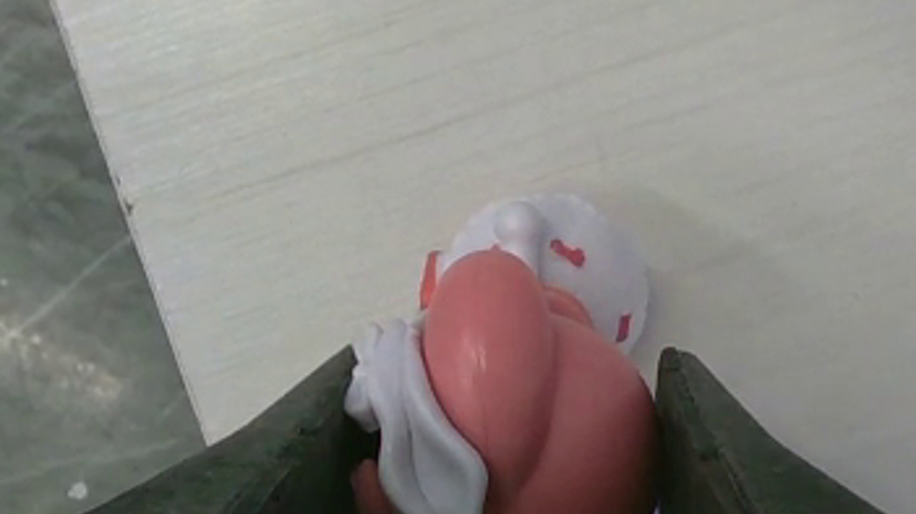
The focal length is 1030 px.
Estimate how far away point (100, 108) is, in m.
0.17
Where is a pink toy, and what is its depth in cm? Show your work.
Pixel: (538, 439)
Edges: (384, 437), (652, 422)
Apparent span = √((652 - 384)² + (437 - 422)²) = 268 px
Physical span ≈ 3.4 cm
Depth = focal length · physical span / apparent span = 1030 · 3.4 / 268 = 13.1 cm
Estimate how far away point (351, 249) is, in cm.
17.3
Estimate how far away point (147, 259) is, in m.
0.17
